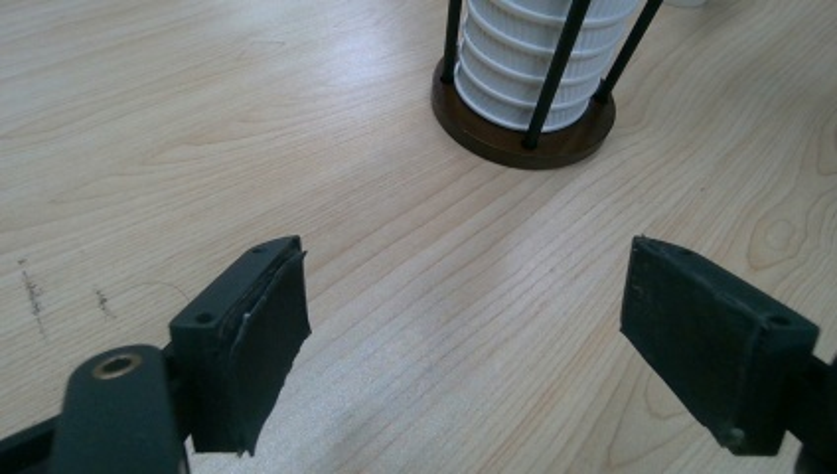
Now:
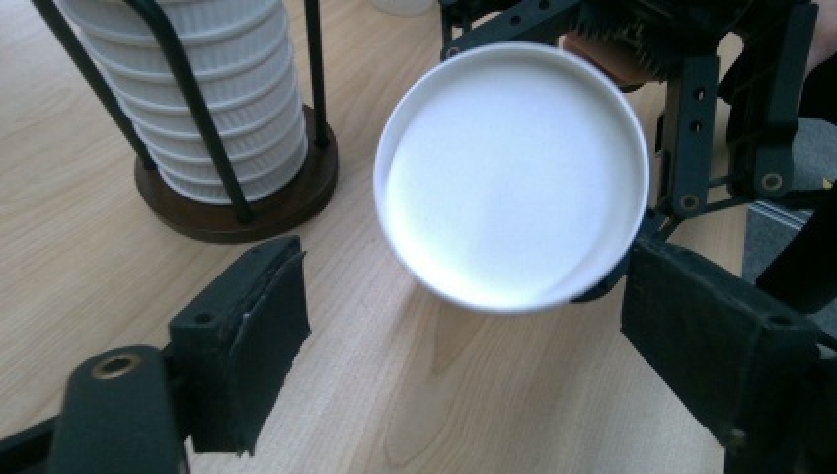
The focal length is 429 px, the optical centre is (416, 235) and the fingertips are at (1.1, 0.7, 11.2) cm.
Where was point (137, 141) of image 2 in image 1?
[453, 33]
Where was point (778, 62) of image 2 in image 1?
out of view
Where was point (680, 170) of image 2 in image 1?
out of view
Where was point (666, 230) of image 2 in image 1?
out of view
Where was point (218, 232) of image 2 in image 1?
[502, 149]
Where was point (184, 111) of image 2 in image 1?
[550, 21]
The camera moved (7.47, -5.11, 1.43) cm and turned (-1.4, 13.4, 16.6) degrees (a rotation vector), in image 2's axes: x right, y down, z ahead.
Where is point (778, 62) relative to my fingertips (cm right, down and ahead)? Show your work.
Same point in image 1: out of view, so can't triangulate
Depth ~ 12.0 cm
Right of the camera = (x - centre x) * depth / focal length = (778 - 416) * 12.0 / 429 = 10.1 cm
Down from the camera = (y - centre y) * depth / focal length = (62 - 235) * 12.0 / 429 = -4.8 cm
Offset = (right, down, depth) - fingertips = (10.1, -4.8, 12.0) - (1.1, 0.7, 11.2) = (9.0, -5.5, 0.8) cm
Is that point where the fingertips would close? no
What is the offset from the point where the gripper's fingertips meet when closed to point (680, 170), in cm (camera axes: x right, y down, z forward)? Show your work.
Same point in image 1: out of view, so can't triangulate
Depth ~ 12.8 cm
Right of the camera = (x - centre x) * depth / focal length = (680 - 416) * 12.8 / 429 = 7.9 cm
Down from the camera = (y - centre y) * depth / focal length = (170 - 235) * 12.8 / 429 = -1.9 cm
Offset = (right, down, depth) - fingertips = (7.9, -1.9, 12.8) - (1.1, 0.7, 11.2) = (6.8, -2.6, 1.6) cm
Is that point where the fingertips would close? no
